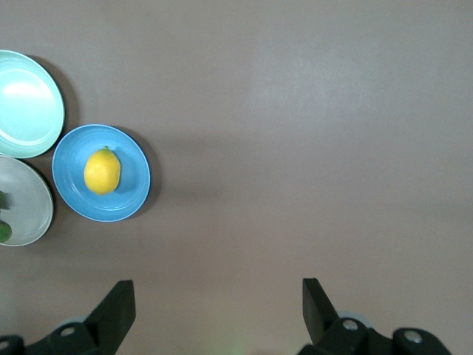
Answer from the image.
Answer false or true: the blue plate seen at column 114, row 206 would be the longer one if set beside the lemon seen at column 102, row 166.

true

Does hugging the right side of the frame give less or more clearance from the lemon than hugging the left side?

more

If the goal is to get the lemon farther from the photo's vertical midline, should I tap its left or right side?

right

